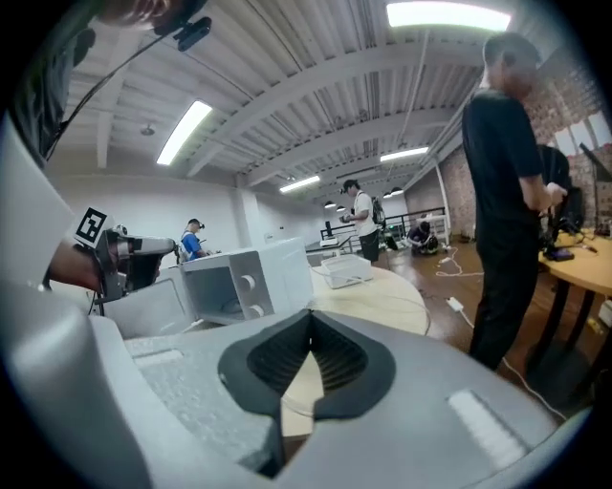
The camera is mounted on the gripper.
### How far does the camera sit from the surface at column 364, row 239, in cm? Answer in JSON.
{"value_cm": 183.7}

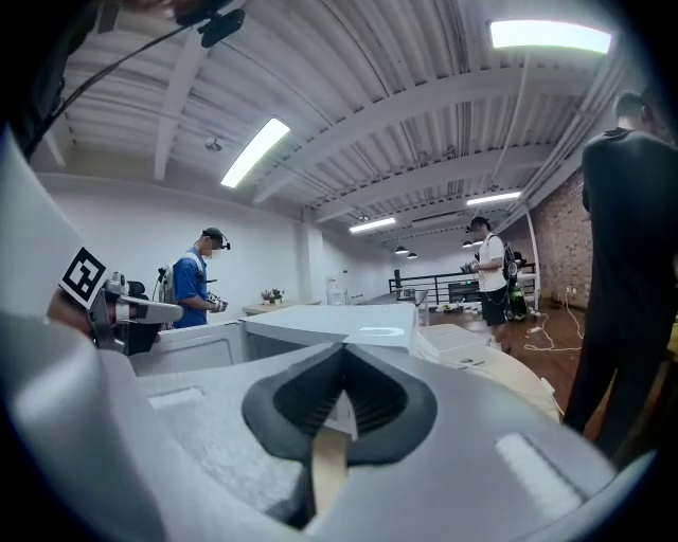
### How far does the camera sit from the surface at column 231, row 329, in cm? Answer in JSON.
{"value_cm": 32.7}

